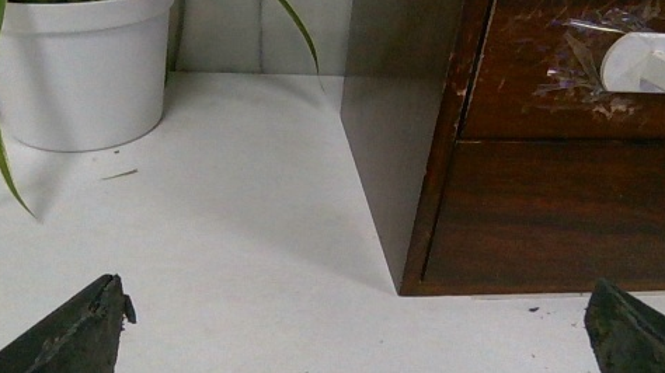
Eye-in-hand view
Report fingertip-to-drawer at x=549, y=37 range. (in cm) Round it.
20

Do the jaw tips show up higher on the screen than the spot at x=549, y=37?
no

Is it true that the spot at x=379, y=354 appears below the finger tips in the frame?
yes

